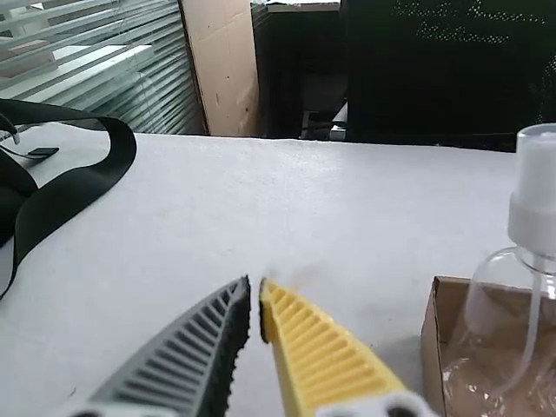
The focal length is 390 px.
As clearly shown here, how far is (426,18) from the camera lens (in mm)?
415

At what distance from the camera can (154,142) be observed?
13.78 inches

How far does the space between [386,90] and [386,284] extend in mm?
307

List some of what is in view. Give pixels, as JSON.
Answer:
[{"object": "capped bottle", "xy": [521, 278]}]

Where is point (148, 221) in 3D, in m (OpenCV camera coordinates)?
(-0.088, 0.013, 0.280)

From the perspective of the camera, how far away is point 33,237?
277mm

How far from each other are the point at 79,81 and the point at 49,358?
19.09 inches

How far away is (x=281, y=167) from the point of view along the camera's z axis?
0.32 meters

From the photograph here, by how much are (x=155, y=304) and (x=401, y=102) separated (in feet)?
1.26

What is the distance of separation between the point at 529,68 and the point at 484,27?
0.07m

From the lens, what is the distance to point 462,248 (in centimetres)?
26.2

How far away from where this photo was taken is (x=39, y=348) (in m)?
0.21

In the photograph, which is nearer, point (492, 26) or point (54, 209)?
point (54, 209)

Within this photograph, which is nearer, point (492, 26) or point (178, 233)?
point (178, 233)

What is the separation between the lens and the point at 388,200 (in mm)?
295

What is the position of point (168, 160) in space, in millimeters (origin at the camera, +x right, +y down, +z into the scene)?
(-87, -37, 331)

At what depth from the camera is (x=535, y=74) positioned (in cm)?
42.8

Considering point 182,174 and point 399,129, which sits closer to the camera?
point 182,174
